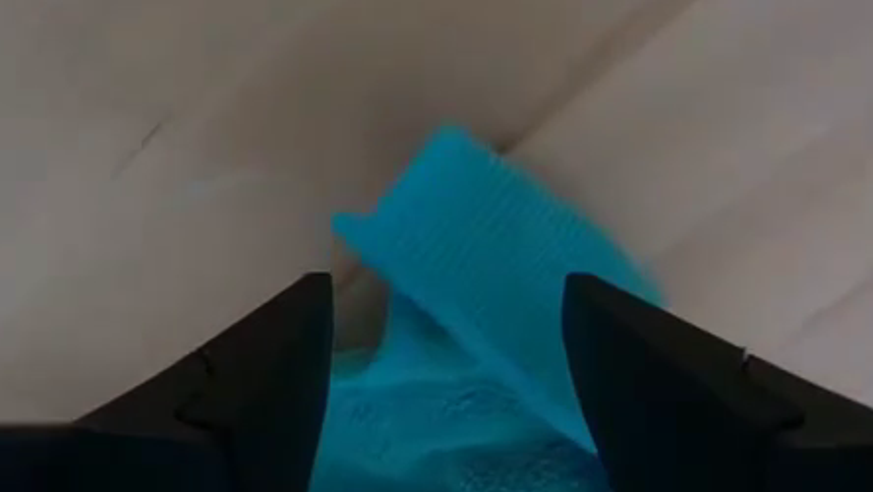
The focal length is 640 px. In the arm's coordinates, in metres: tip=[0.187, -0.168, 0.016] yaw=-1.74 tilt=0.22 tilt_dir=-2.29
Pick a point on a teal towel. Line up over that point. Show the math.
Teal towel: pixel (457, 461)
Spot straight below the gripper: (441, 268)
Gap right in the image ≈ 0.007 m
Gap up in the image ≈ -0.058 m
Image right, in the arm's axes = (cos(yaw), sin(yaw)) = (cos(-1.74), sin(-1.74)) = (-0.168, -0.986)
Image up, in the arm's axes = (-sin(yaw), cos(yaw)) = (0.986, -0.168)
Move = gap right · image right + gap up · image up = 0.007 · (-0.168, -0.986) + (-0.058) · (0.986, -0.168) = (-0.058, 0.003) m
Goal = tip + move = (0.187, -0.168) + (-0.058, 0.003) = (0.129, -0.165) m
Length of the move = √((-0.058)² + 0.003²) = 0.058 m
Lined up before the move (within 0.02 m)? 0.058 ≥ 0.02, so no
